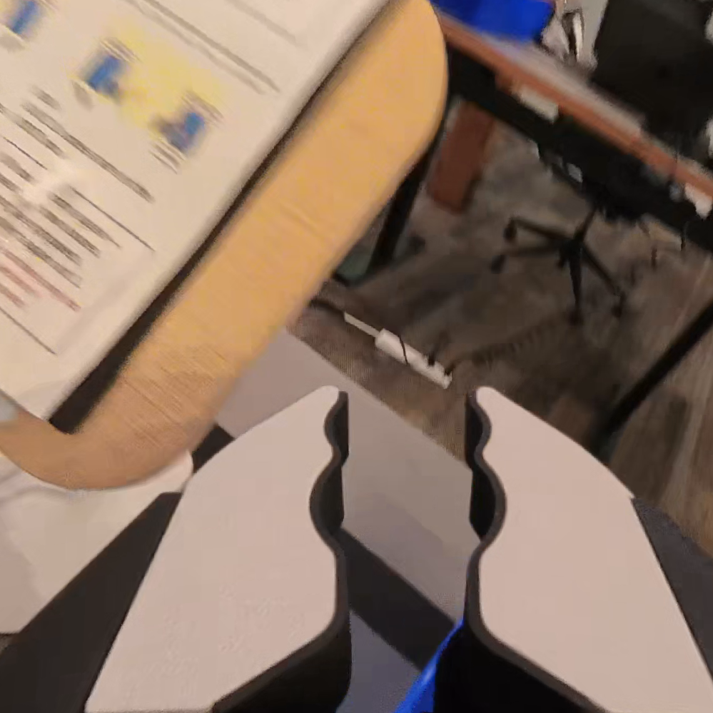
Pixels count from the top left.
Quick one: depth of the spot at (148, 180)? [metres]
~0.240 metres
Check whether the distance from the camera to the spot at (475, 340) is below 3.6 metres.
Yes
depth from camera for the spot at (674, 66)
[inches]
~53.6 inches
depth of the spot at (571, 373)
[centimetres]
~209.3 centimetres
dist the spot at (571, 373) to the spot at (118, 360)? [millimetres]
~2079 millimetres
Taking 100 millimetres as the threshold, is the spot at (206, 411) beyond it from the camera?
Yes
